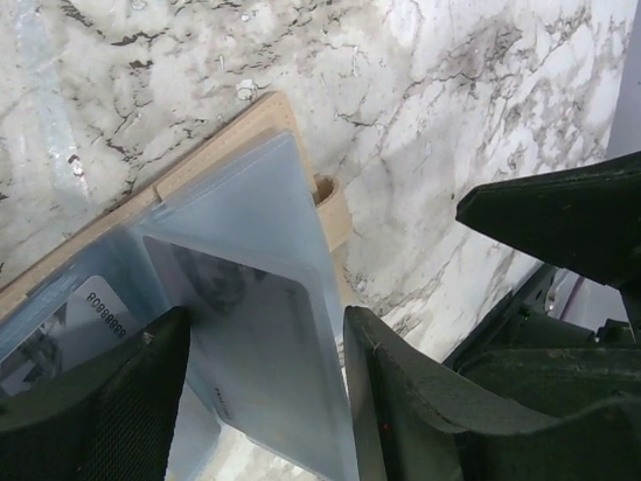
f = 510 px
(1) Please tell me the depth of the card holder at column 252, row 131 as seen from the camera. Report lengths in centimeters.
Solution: Looks like 16.9 centimeters.
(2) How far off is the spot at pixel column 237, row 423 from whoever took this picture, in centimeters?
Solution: Depth: 16.9 centimeters.
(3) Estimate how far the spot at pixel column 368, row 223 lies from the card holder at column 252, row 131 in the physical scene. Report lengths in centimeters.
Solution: Somewhere around 8.9 centimeters.
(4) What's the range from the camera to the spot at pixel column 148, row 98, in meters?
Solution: The depth is 0.137 meters.
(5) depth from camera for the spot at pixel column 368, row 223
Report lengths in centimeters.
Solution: I'd estimate 24.0 centimeters.
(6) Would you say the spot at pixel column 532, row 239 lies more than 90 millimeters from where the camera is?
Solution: Yes
